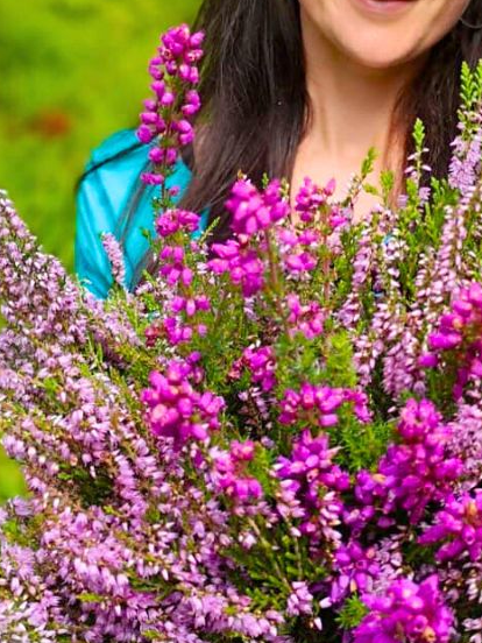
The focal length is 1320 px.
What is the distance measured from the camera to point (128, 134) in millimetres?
2538

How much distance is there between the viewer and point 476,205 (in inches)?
53.8

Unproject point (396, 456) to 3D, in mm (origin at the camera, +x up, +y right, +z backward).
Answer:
(-130, 151, -1282)

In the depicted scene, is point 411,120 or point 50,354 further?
point 411,120

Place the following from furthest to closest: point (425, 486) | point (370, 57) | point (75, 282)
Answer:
point (370, 57), point (75, 282), point (425, 486)

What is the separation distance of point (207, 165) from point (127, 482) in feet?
3.73

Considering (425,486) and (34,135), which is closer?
(425,486)

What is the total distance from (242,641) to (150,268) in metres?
0.58

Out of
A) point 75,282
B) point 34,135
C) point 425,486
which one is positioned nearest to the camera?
point 425,486

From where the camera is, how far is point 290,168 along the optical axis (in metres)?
2.42

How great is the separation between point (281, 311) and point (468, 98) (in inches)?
13.8

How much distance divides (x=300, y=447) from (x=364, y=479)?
0.25 ft

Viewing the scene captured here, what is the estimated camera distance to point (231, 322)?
55.6 inches

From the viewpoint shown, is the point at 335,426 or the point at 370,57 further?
the point at 370,57

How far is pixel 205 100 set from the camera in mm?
2554

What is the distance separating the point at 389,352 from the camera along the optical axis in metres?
1.36

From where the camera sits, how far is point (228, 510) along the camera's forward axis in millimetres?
1316

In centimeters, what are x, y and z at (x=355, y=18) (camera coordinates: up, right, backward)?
(50, 19, -213)

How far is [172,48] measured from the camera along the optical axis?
1.49 metres

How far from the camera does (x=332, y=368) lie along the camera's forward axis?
1.30m

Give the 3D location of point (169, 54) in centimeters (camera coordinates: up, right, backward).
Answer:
(30, -8, -149)

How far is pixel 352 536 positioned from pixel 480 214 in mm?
370

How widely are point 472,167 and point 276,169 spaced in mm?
1026
